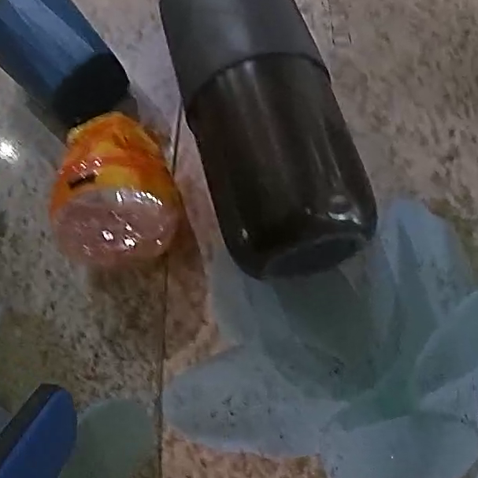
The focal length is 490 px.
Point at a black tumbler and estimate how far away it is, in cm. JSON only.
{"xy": [291, 193], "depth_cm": 18.8}
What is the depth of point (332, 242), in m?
0.195
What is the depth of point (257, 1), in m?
0.216
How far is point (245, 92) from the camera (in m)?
0.199
